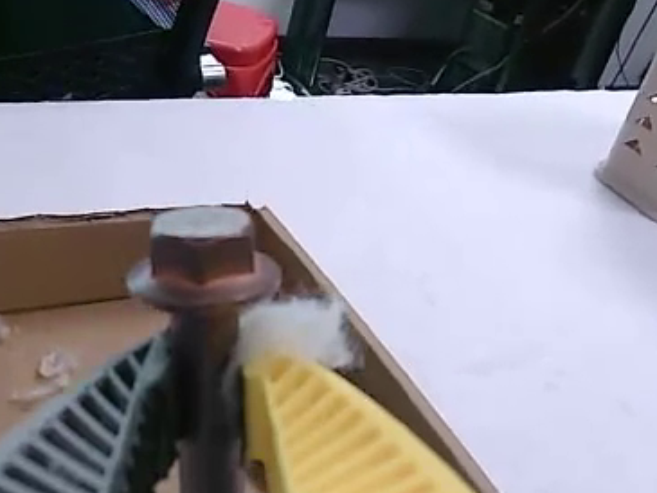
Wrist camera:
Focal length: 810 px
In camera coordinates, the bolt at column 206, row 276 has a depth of 12 centimeters.
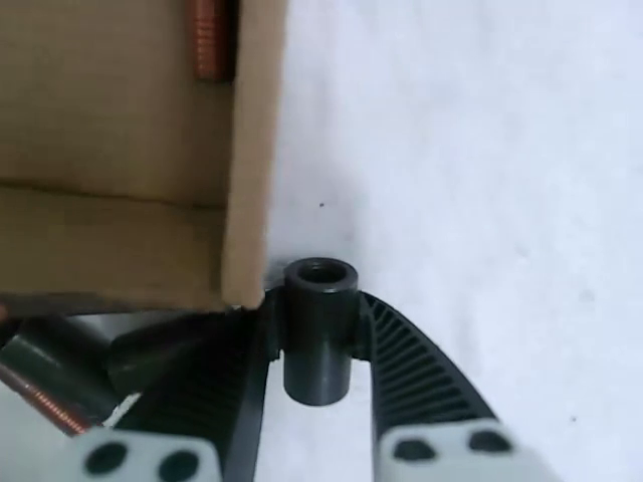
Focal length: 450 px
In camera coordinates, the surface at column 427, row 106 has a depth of 13 centimeters.
